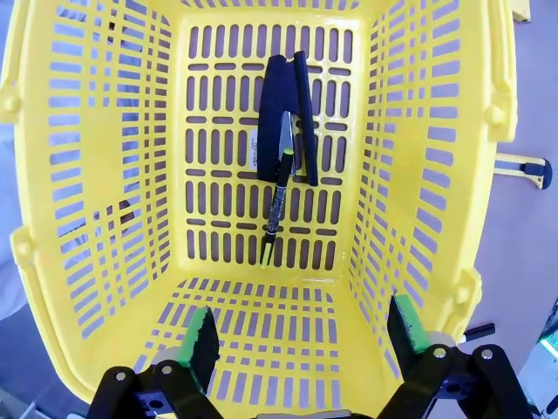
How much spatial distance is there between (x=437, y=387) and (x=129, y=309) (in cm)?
25.4

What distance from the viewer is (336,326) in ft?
0.896

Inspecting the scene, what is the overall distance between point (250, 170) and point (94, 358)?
0.730 feet

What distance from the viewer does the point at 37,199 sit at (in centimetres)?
14.9

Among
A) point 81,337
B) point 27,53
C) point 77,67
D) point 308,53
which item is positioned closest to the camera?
point 27,53

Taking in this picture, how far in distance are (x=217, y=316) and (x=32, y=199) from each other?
0.191 metres

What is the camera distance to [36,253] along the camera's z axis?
152 mm

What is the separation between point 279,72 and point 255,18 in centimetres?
7.0

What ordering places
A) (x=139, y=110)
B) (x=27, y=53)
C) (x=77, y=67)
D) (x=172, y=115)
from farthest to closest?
(x=172, y=115), (x=139, y=110), (x=77, y=67), (x=27, y=53)

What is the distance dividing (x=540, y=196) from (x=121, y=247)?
0.465 metres

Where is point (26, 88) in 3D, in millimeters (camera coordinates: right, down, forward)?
(-139, -69, 126)

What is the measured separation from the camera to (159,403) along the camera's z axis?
0.092 m

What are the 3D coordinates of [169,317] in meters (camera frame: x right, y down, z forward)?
(-0.100, 0.098, 0.273)

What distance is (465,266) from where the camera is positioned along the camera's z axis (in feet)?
0.440

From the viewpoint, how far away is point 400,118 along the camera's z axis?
0.202m

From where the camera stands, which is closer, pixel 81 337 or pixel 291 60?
pixel 81 337

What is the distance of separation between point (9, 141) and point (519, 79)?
1.849 ft

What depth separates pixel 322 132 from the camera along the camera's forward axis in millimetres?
293

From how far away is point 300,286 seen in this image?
32.7cm

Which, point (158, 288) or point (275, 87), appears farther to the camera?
point (158, 288)

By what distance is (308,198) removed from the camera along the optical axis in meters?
0.314

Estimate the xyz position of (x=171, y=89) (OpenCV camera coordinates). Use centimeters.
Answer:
(-10.5, -12.2, 28.6)

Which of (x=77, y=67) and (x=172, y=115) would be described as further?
(x=172, y=115)
